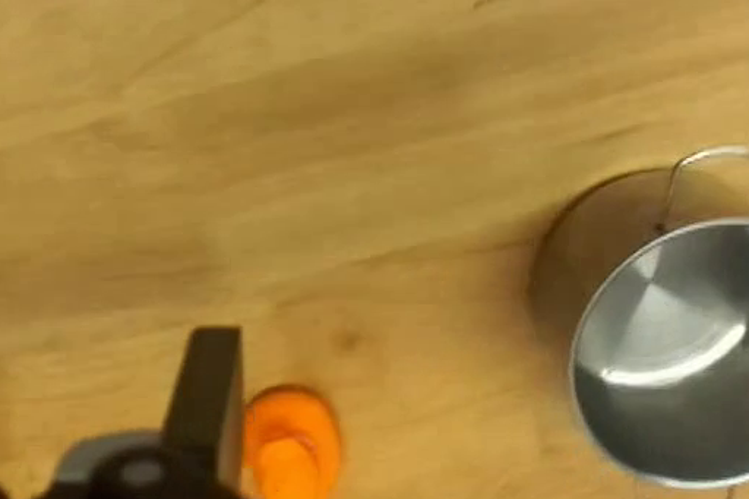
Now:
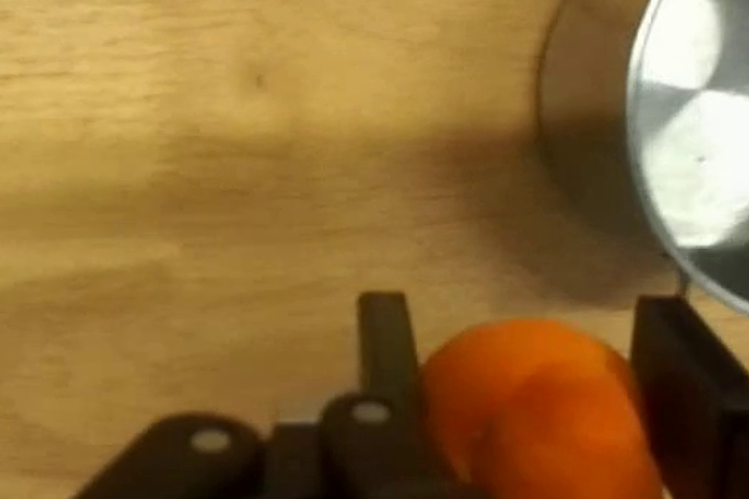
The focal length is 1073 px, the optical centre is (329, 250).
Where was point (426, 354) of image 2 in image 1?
[495, 473]
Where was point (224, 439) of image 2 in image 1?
on the gripper
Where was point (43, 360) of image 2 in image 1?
out of view
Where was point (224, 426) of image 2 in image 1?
on the gripper
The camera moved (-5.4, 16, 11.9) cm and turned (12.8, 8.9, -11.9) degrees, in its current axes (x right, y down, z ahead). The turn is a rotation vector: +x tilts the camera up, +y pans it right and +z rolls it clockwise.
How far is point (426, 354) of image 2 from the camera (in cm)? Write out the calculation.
Match in image 1: (495, 473)
Lens distortion: small
With the camera's turn undone = (495, 473) rotated by (-12.8, -8.9, 11.9) degrees = (255, 750)
Parallax in y = 750 - 354 = 396 px
Pixels from centre = 750 - 250 = 500 px
Depth = (focal length * move down - pixels from centre * move ahead) / parallax = (1073 * 16 - 500 * 11.9) / 396 = (17168 - 5950) / 396 = 11218 / 396 = 28.3 cm
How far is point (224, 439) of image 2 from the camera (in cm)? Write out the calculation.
Match in image 1: it moves with the camera, so can't triangulate
Depth: about 11.9 cm
